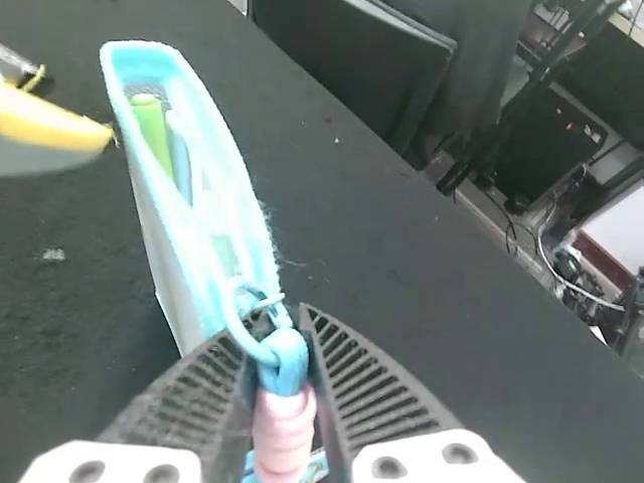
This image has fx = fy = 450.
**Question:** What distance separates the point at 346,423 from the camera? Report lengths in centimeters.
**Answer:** 8.7 cm.

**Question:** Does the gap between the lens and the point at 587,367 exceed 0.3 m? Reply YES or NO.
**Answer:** YES.

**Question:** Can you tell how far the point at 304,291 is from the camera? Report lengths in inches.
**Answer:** 14.5 in.

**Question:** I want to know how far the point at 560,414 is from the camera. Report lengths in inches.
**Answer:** 15.2 in.

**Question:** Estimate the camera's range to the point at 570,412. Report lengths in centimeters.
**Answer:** 39.1 cm.

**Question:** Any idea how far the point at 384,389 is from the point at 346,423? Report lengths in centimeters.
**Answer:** 1.1 cm.

